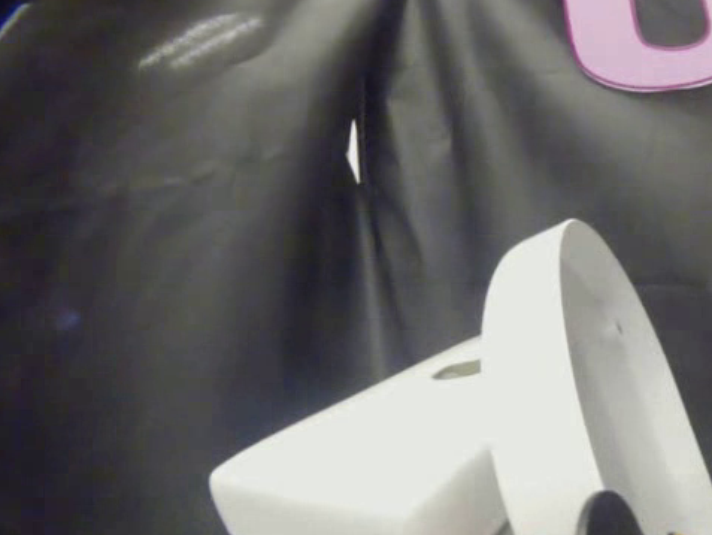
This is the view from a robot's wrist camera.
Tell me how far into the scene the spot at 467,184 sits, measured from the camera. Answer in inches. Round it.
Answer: ~29 inches
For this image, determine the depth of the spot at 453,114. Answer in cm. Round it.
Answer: ~74 centimetres
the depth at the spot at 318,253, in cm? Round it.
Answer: ~71 centimetres
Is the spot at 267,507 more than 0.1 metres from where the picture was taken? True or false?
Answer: true
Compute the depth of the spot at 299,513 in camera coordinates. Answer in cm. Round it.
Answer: ~15 centimetres
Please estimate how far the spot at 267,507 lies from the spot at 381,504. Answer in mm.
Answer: ~57 millimetres
